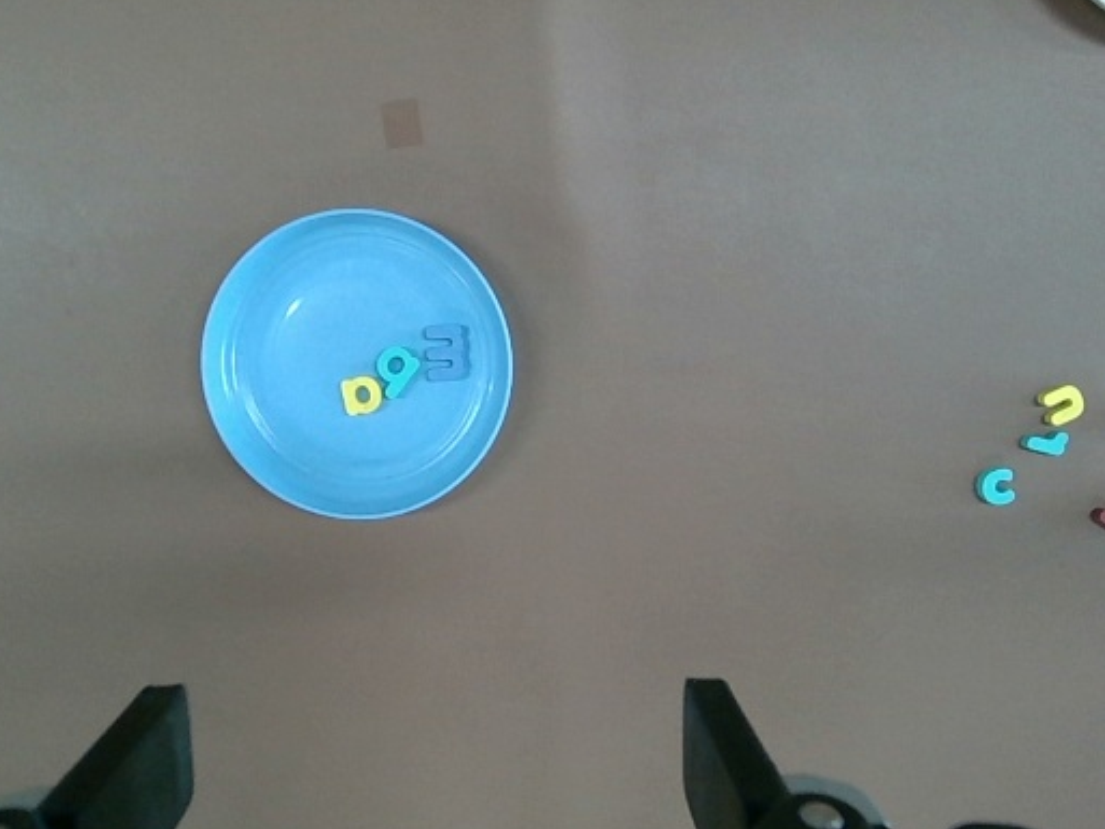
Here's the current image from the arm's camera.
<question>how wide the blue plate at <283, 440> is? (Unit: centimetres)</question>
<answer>Approximately 19.8 centimetres</answer>
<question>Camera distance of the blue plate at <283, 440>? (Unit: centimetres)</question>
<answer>Approximately 55.1 centimetres</answer>
